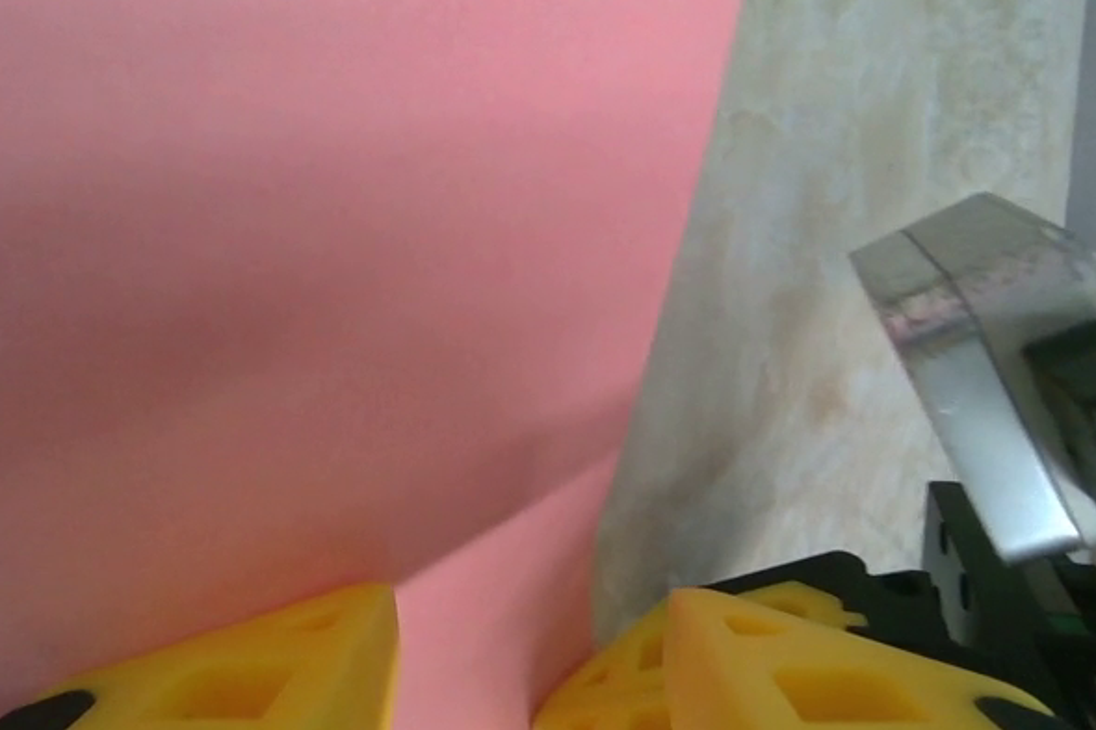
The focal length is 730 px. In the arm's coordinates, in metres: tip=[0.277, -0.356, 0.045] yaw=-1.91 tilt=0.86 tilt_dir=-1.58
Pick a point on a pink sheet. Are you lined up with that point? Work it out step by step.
Pink sheet: at (186, 389)
Spot straight below the gripper: (413, 559)
Error right in the picture ≈ -0.031 m
Error up in the picture ≈ 0.033 m
Picture right, in the arm's axes = (cos(yaw), sin(yaw)) = (cos(-1.91), sin(-1.91)) = (-0.333, -0.943)
Picture up, in the arm's axes = (-sin(yaw), cos(yaw)) = (0.943, -0.333)
Move = error right · picture right + error up · picture up = -0.031 · (-0.333, -0.943) + 0.033 · (0.943, -0.333) = (0.041, 0.018) m
Target = tip + move = (0.277, -0.356) + (0.041, 0.018) = (0.318, -0.338) m
Length of the move = √(0.041² + 0.018²) = 0.045 m
Lined up (within 0.02 m)? 0.045 ≥ 0.02, so no
